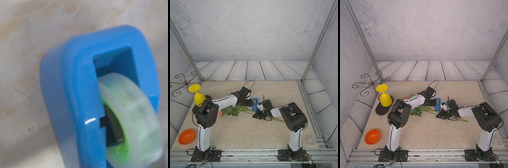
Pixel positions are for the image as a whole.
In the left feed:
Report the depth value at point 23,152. 0.108 metres
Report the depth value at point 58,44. 0.117 metres
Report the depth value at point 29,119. 0.110 metres
